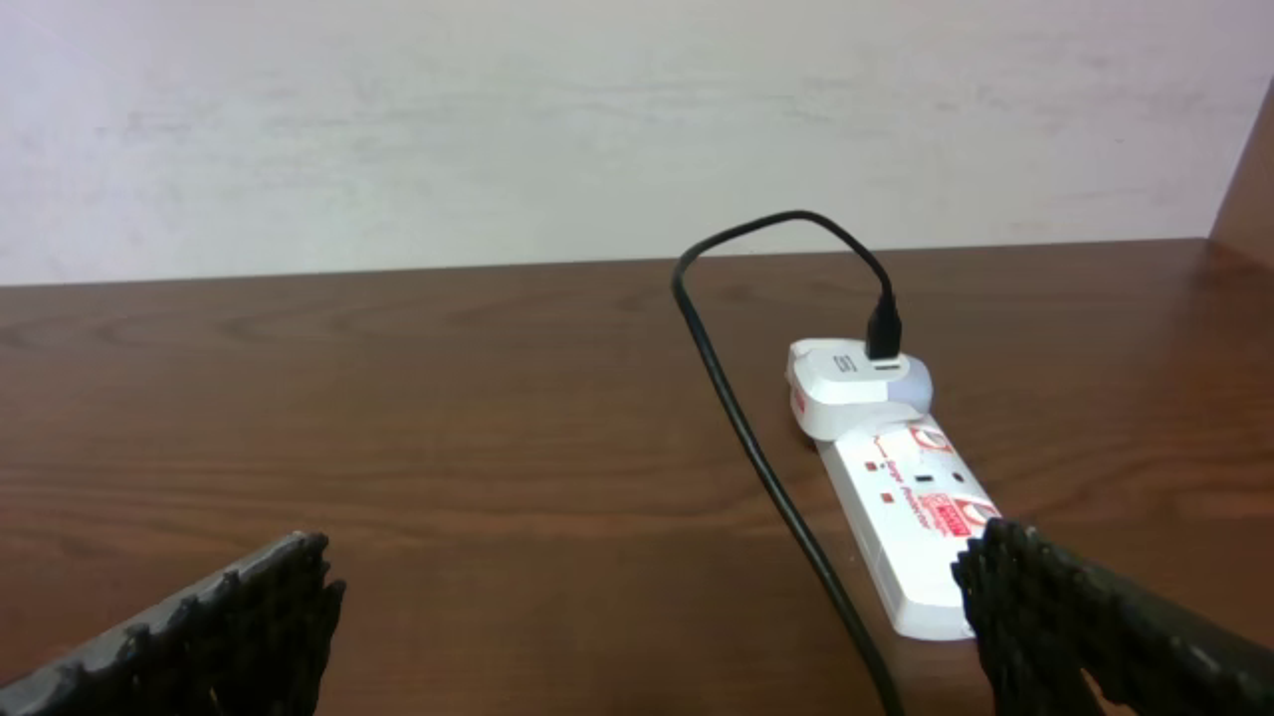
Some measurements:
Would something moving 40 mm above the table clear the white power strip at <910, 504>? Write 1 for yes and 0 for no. 0
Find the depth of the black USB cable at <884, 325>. 336 mm
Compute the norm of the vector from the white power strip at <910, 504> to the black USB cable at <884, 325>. 94 mm
